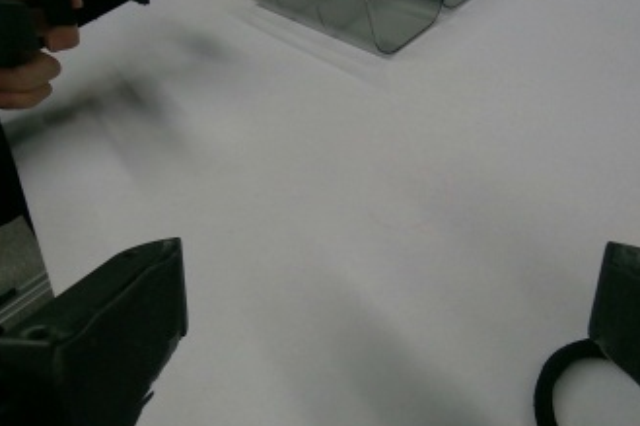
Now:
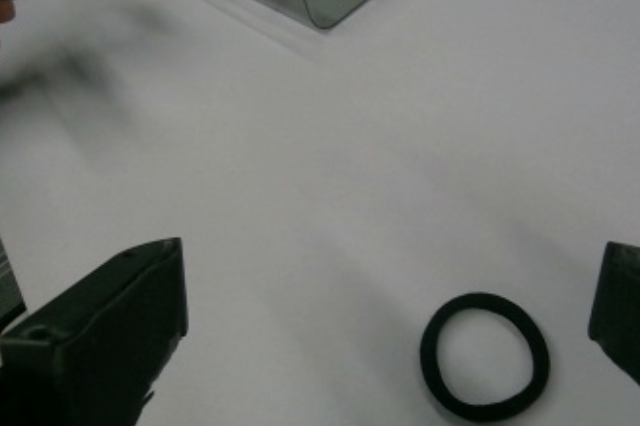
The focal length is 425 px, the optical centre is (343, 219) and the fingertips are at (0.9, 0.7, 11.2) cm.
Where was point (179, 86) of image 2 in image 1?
[235, 111]
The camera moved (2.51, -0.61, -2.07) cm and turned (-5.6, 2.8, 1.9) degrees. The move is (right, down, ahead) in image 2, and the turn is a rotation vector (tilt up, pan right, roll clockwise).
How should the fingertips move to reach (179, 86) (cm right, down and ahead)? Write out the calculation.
Same point in image 1: (235, 111)
Lens distortion: small
With the camera's turn undone = (235, 111) rotated by (5.6, -2.8, -1.9) degrees = (205, 68)
Shift in x = 205 - 179 = 26 px
Pixels from centre = 205 - 343 = -138 px
Depth = (focal length · move right - pixels from centre · move ahead) / shift = (425 · 2.51 - (-138) · (-2.07)) / 26 = (1066.75 - 285.66) / 26 = 781.09 / 26 = 30.0 cm
Right of the camera = (x - centre x) · depth / focal length = (179 - 343) · 30.0 / 425 = -11.6 cm
Down from the camera = (y - centre y) · depth / focal length = (86 - 219) · 30.0 / 425 = -9.4 cm
From the fingertips = (right, down, depth) - fingertips = (-11.6, -9.4, 30.0) - (0.9, 0.7, 11.2) = (-12.5, -10.1, 18.8) cm
Between the fingers? no
